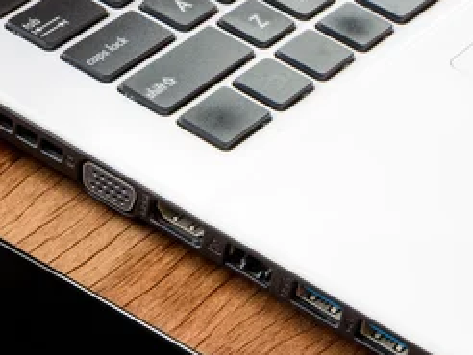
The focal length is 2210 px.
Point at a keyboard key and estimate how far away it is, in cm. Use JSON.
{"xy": [185, 71], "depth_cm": 58.2}
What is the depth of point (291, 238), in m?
0.541
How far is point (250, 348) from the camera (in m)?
0.544
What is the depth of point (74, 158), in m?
0.574
